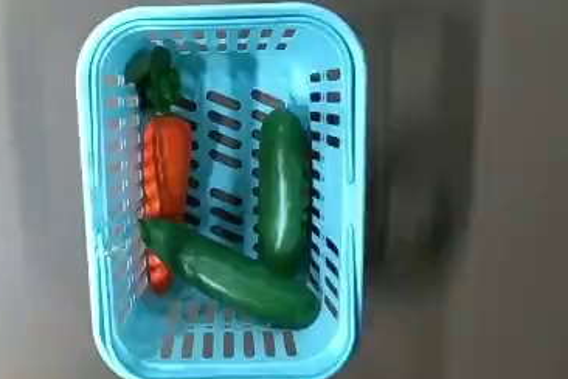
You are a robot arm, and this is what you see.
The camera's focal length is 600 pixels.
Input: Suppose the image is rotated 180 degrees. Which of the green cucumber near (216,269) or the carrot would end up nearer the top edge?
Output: The green cucumber
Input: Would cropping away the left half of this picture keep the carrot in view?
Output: No
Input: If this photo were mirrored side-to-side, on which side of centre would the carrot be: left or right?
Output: Right
